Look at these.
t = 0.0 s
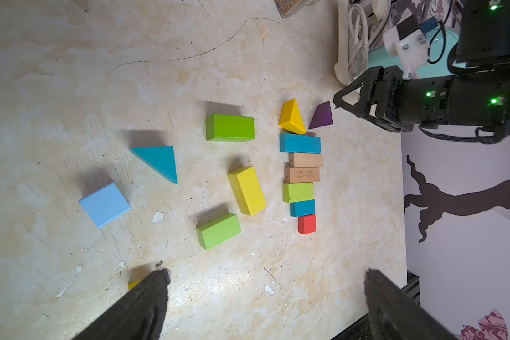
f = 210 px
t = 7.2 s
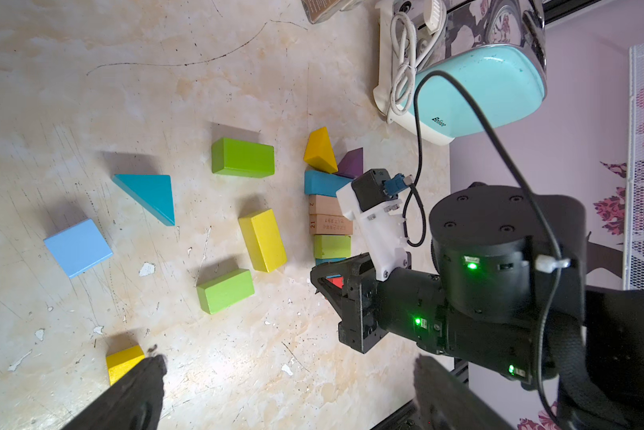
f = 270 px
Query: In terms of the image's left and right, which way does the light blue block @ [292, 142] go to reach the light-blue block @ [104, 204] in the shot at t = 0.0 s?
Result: left
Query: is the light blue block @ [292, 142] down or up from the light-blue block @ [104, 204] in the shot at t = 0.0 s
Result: up
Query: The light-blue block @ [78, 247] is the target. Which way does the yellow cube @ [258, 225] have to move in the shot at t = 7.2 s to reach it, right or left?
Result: left
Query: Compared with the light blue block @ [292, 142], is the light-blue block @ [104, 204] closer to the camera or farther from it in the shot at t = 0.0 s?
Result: closer
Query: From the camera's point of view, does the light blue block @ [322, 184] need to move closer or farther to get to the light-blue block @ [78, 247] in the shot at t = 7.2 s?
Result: closer
